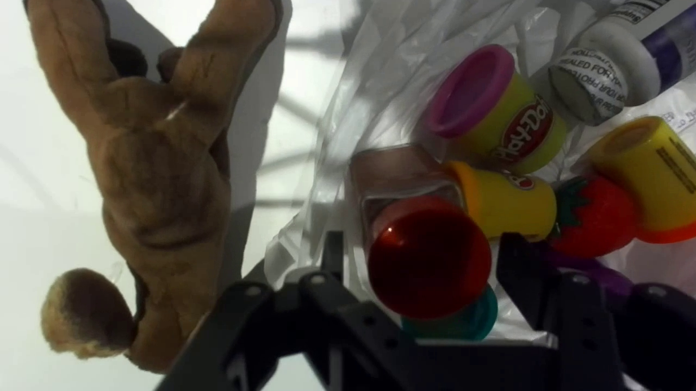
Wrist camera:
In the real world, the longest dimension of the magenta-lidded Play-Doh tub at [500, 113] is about 7 centimetres.
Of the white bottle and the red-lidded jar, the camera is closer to the red-lidded jar.
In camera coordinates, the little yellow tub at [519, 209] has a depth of 20 centimetres.
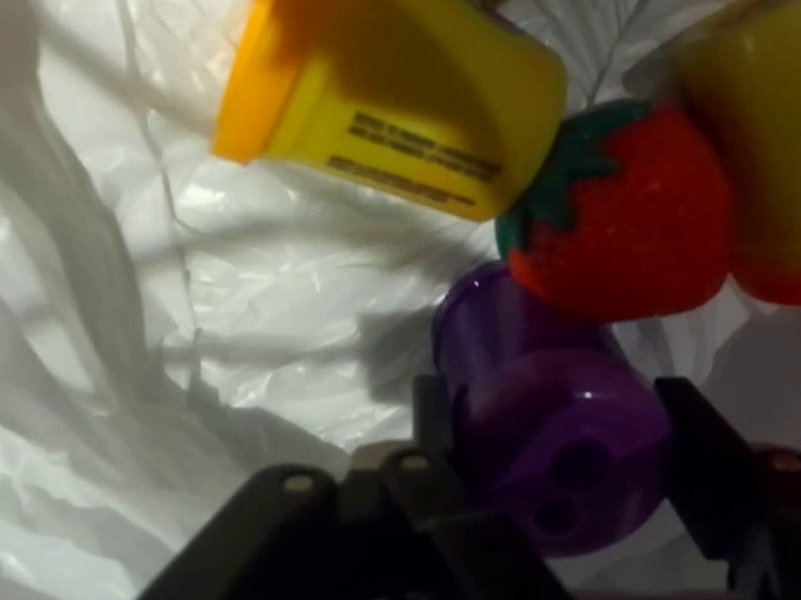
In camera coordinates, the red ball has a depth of 14 centimetres.
